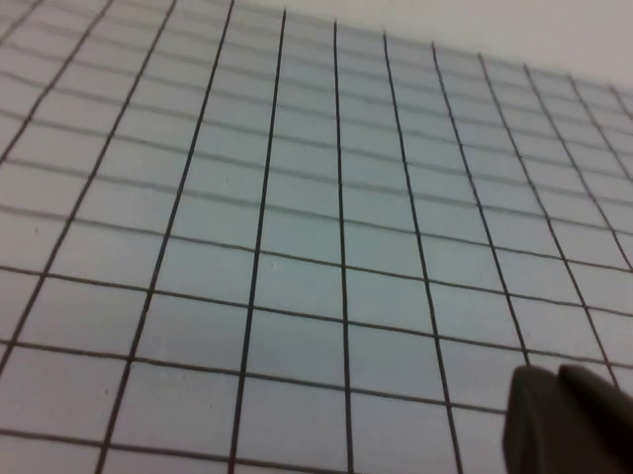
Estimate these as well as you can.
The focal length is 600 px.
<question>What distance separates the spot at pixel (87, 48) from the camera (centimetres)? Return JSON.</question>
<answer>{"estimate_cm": 43.5}</answer>
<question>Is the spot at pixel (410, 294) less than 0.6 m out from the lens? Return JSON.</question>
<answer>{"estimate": true}</answer>
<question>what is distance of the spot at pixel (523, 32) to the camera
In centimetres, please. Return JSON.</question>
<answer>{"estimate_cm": 58.4}</answer>
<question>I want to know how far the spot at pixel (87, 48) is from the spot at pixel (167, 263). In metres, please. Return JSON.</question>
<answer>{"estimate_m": 0.216}</answer>
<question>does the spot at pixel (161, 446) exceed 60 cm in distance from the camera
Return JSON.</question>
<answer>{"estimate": false}</answer>
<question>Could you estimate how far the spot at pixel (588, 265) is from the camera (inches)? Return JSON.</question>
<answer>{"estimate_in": 15.7}</answer>
